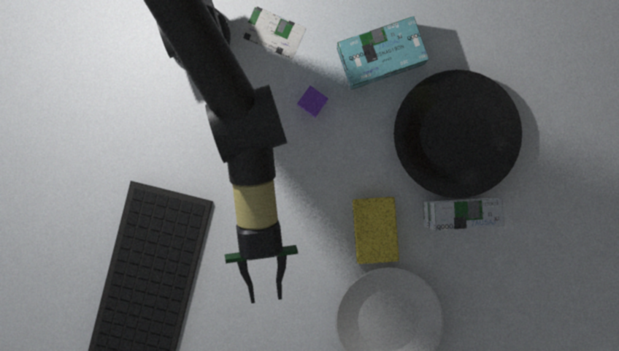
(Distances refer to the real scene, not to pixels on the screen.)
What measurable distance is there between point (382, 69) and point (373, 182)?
180 mm

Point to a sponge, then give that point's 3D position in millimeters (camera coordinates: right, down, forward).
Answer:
(375, 229), at (100, 82, 1627)

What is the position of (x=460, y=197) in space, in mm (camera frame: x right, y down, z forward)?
(230, 34, 1635)

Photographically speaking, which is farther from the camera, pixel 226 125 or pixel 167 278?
pixel 167 278

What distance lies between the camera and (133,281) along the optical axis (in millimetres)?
1644

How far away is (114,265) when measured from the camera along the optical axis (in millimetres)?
1647

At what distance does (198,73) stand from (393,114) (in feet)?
1.623

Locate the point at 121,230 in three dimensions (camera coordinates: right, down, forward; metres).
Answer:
(-0.288, 0.084, 1.648)

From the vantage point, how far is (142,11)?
1667 mm

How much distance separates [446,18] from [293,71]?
9.81 inches

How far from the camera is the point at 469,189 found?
1.640 m

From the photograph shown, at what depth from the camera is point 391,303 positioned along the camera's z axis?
1.654 meters

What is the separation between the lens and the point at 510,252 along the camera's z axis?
1.657 m

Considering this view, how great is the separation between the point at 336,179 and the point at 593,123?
40.6 centimetres

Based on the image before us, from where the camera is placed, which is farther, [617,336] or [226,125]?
[617,336]

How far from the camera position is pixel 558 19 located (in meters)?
1.663

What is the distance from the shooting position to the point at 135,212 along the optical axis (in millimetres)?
1648

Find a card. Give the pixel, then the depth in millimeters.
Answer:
[274,32], 1664 millimeters
